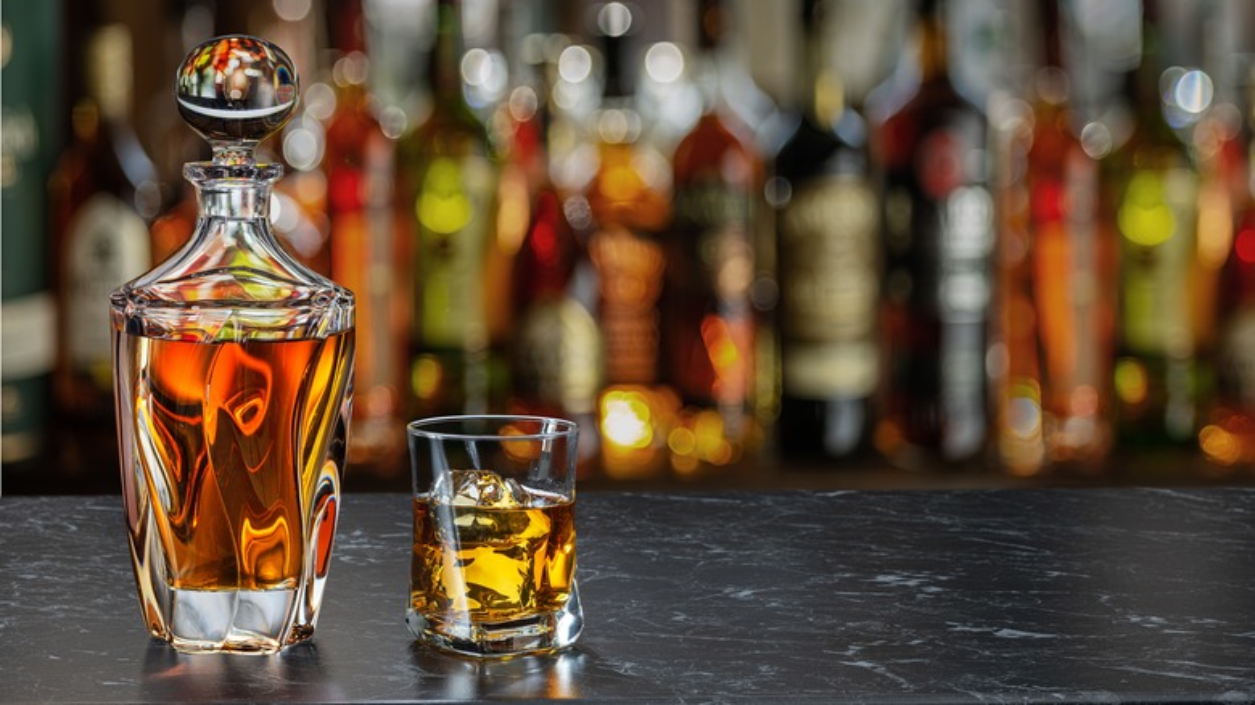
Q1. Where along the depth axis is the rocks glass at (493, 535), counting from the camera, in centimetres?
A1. The depth is 109.0 centimetres.

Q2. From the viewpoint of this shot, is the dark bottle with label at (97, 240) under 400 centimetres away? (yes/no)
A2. Yes

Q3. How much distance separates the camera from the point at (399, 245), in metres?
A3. Roughly 2.159 metres.

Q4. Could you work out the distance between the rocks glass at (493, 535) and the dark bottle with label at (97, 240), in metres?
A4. The distance is about 1.074 metres.

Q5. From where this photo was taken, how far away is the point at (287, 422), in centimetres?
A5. I'd estimate 110.0 centimetres.

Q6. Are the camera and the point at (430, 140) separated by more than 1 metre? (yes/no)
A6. Yes

